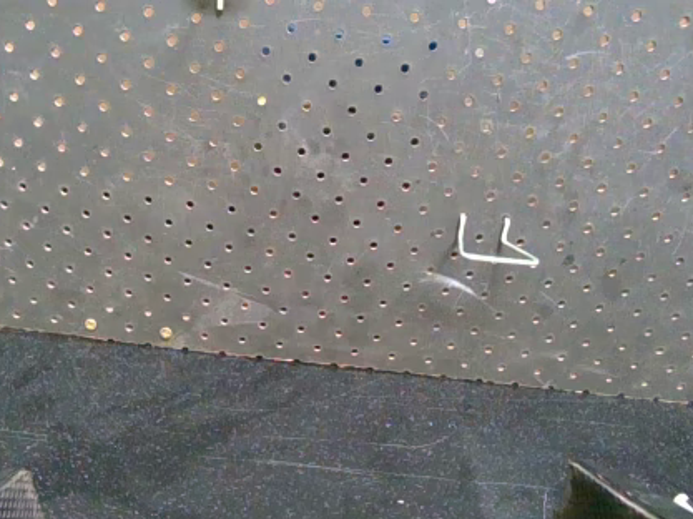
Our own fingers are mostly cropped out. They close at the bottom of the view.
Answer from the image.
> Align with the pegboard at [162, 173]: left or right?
left
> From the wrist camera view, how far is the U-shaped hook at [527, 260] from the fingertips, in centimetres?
29.4 centimetres
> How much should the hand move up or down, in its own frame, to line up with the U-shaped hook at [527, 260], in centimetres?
down by 5.5 centimetres
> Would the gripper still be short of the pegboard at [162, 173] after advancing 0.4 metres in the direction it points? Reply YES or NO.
NO
